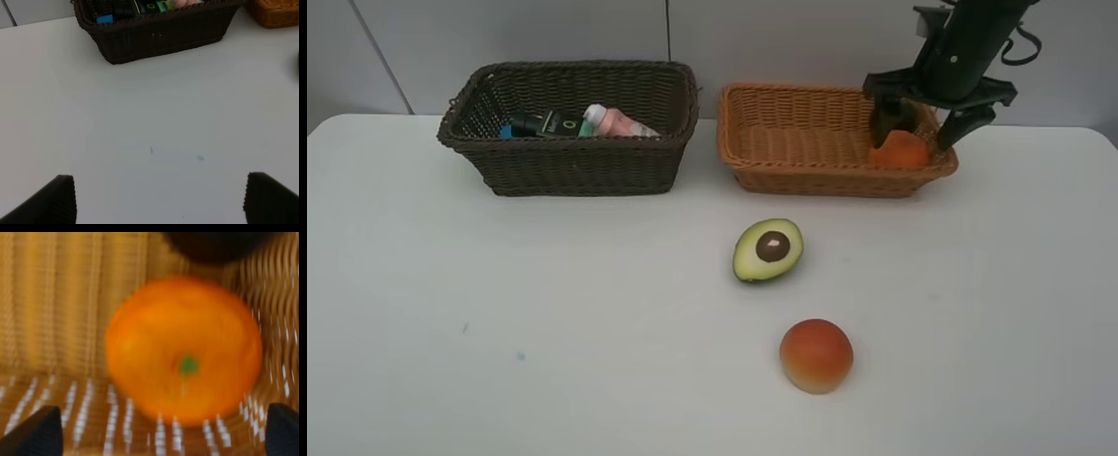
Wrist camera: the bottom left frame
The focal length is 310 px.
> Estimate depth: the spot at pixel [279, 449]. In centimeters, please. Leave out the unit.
10.7
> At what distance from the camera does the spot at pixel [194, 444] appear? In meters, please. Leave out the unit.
0.148
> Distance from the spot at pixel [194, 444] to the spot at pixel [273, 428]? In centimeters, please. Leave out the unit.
4.7
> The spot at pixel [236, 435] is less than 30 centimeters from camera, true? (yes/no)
Yes.
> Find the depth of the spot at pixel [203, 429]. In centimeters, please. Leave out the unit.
15.5
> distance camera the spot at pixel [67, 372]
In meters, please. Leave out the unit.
0.206
